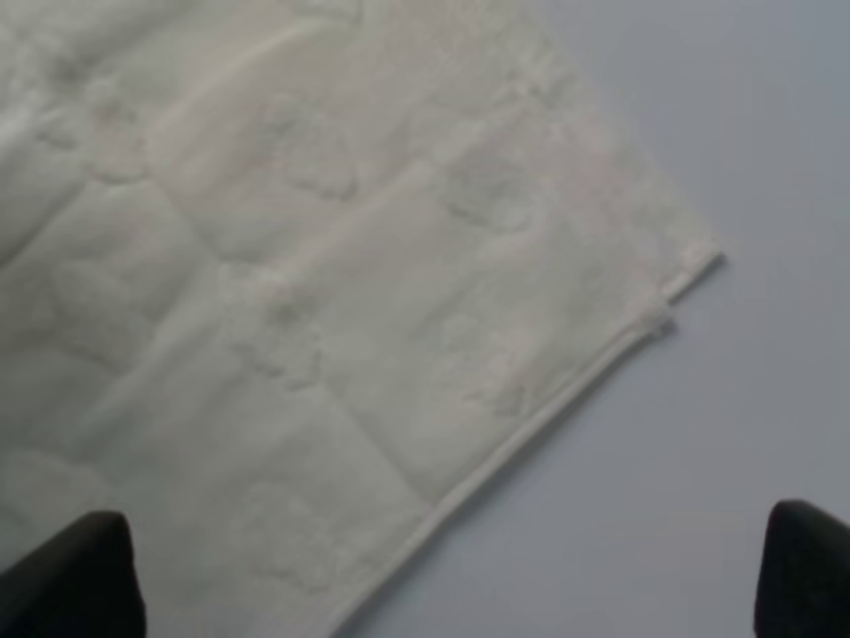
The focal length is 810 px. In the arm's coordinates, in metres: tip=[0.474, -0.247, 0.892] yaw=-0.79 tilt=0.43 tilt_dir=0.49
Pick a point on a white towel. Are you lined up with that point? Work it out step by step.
White towel: at (326, 245)
Where the gripper would land: (360, 416)
Gap right in the picture ≈ -0.012 m
Gap up in the picture ≈ 0.057 m
Picture right, in the arm's axes = (cos(yaw), sin(yaw)) = (cos(-0.79), sin(-0.79)) = (0.704, -0.710)
Picture up, in the arm's axes = (-sin(yaw), cos(yaw)) = (0.710, 0.704)
Move = gap right × picture right + gap up × picture up = -0.012 × (0.704, -0.710) + 0.057 × (0.710, 0.704) = (0.032, 0.049) m
Target = tip + move = (0.474, -0.247) + (0.032, 0.049) = (0.506, -0.198) m
Distance to move = √(0.032² + 0.049²) = 0.059 m
Lined up (within 0.02 m)? 0.059 ≥ 0.02, so no
